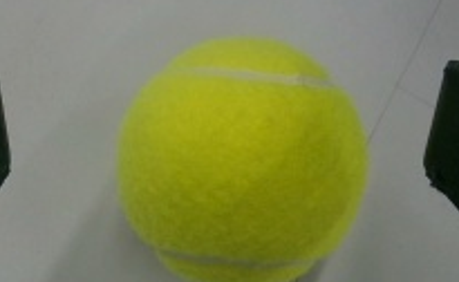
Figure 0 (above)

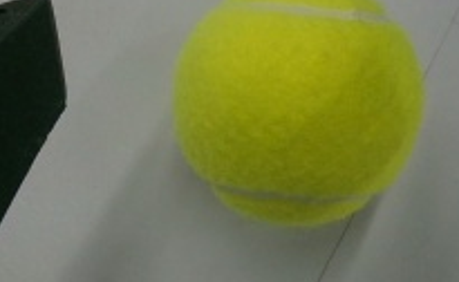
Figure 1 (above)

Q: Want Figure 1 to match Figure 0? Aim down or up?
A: up
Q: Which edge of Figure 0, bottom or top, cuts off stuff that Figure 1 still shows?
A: bottom
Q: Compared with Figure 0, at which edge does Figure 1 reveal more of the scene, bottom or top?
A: bottom
